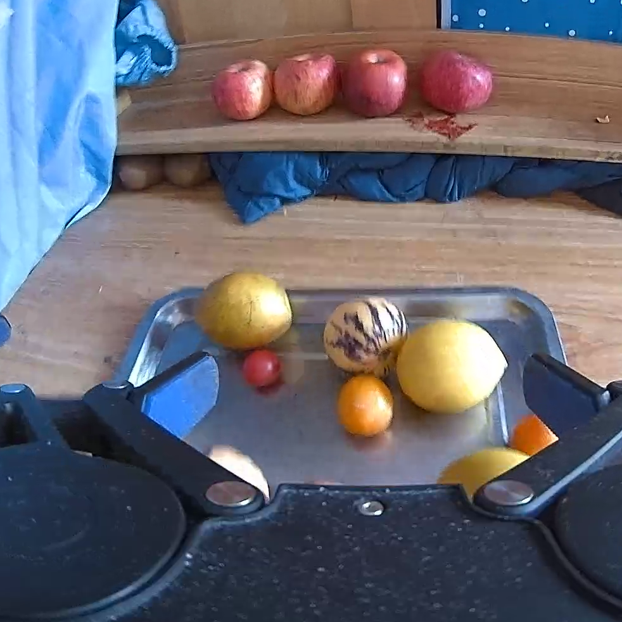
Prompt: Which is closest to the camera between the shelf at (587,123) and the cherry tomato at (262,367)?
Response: The cherry tomato.

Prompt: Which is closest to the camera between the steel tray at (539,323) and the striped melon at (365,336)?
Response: The striped melon.

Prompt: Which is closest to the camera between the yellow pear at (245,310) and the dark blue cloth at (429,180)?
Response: The yellow pear.

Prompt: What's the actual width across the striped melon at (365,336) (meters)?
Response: Roughly 0.047 meters.

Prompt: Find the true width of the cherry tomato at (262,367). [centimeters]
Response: Roughly 2.7 centimeters.

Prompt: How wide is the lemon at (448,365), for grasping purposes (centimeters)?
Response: Roughly 6.1 centimeters.

